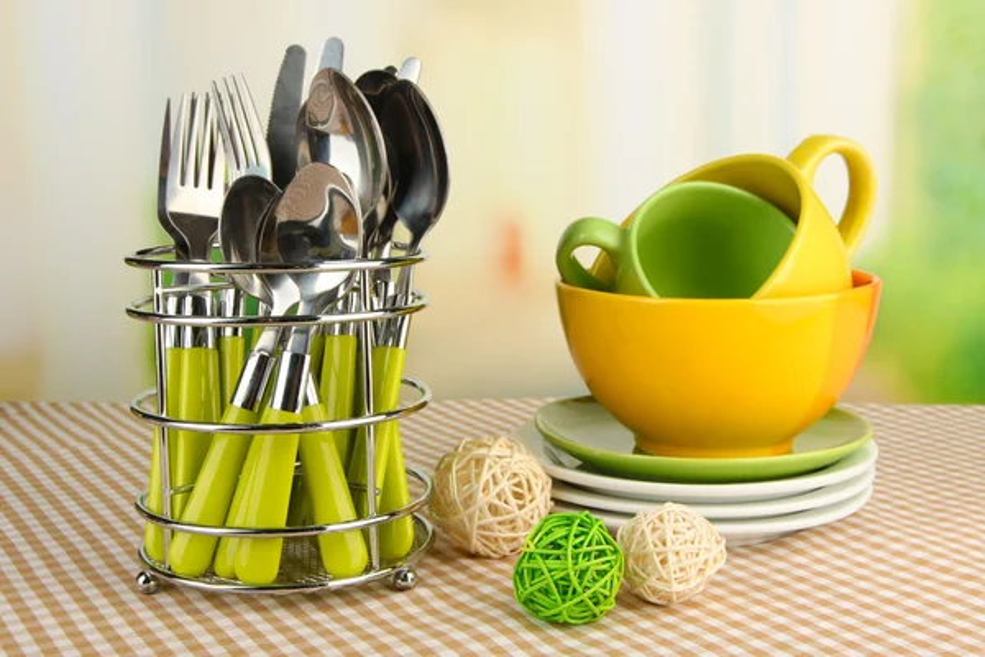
The metal cutlery stand located at (296, 536) is approximately 12.2 centimeters in width.
In the real scene, the fork located at (240, 163) and the white plate located at (690, 490) are separated by 23.2 centimeters, point to point.
The physical width of the cutlery set located at (304, 334) comes out to 10.7 centimeters.
